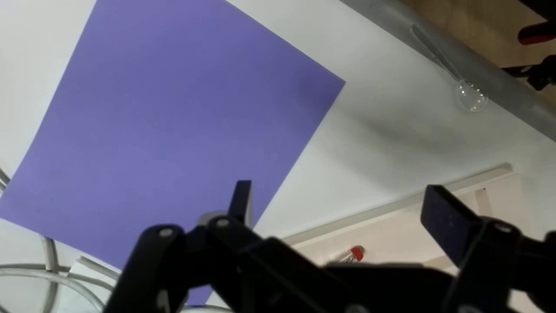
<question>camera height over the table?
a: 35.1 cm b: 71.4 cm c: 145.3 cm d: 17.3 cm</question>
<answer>a</answer>
